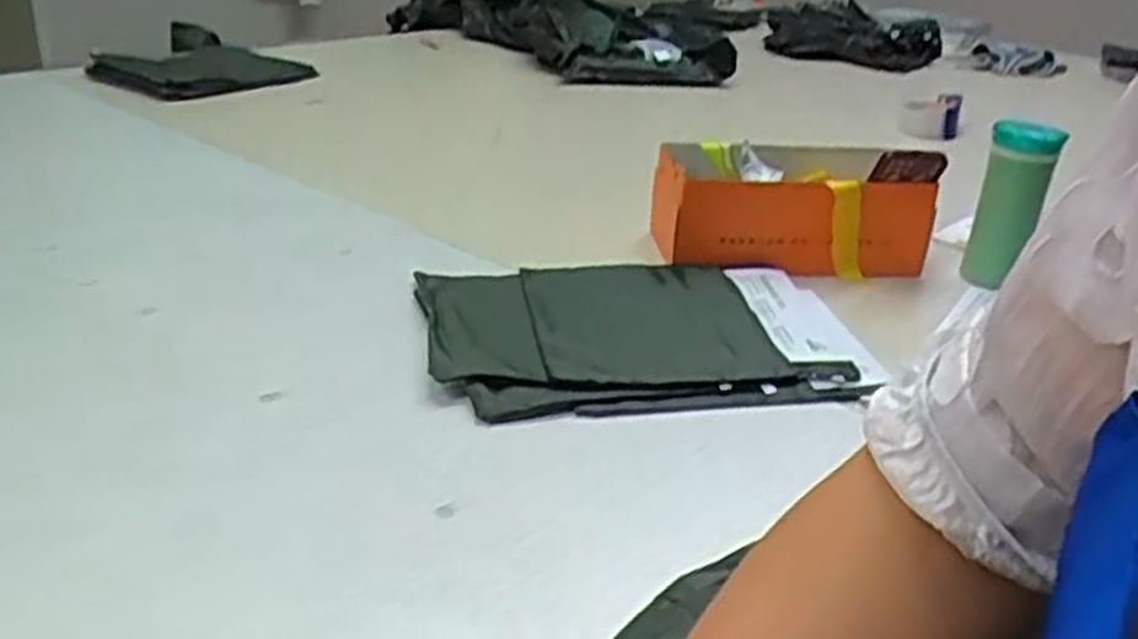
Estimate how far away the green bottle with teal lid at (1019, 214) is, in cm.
122.6
